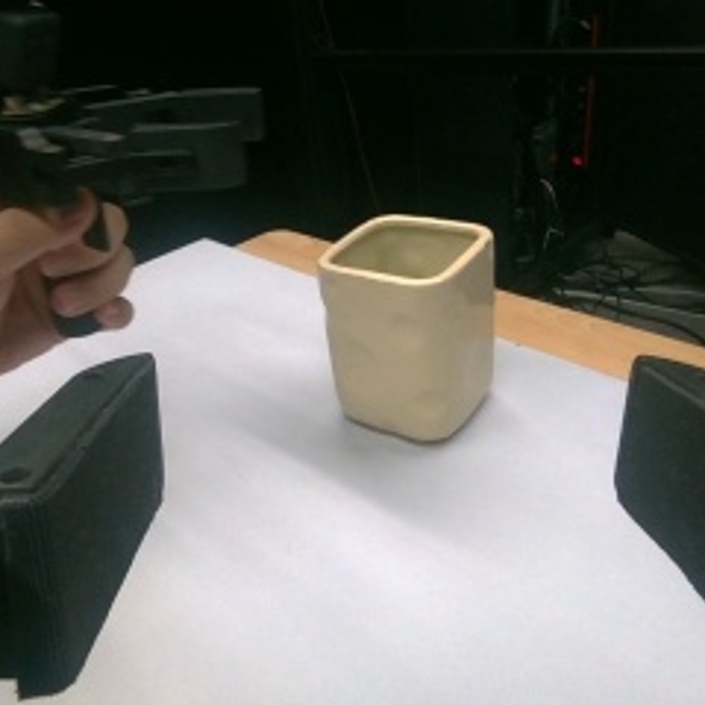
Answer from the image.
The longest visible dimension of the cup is 13.4 centimeters.
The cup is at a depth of 32.6 centimeters.
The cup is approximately 9.4 centimeters in width.
